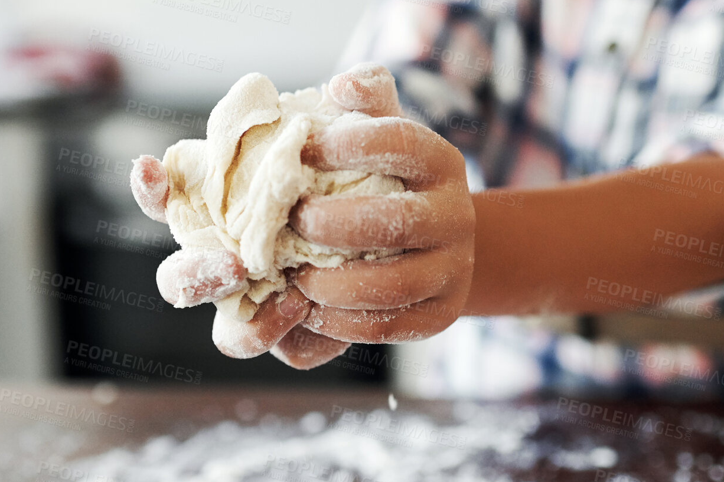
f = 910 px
* **the raw dough observed depth (cm):** 31.9
* **required jaw opening for the raw dough (cm):** 9.4
